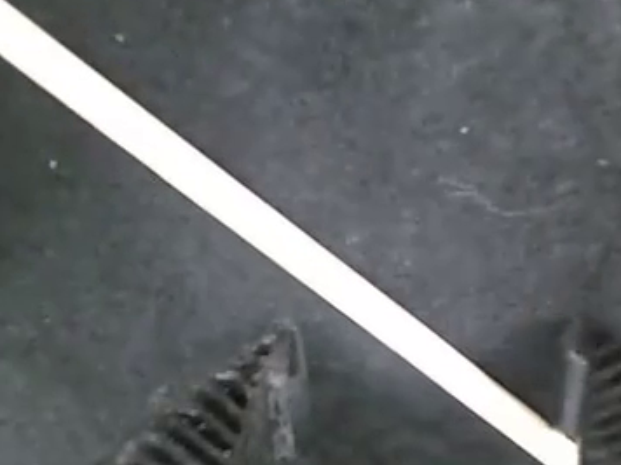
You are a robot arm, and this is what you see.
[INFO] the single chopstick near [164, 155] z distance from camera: 0.114 metres
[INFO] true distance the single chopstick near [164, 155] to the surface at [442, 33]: 0.042 metres
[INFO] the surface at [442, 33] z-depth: 0.100 metres
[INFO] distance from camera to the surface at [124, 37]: 0.106 metres
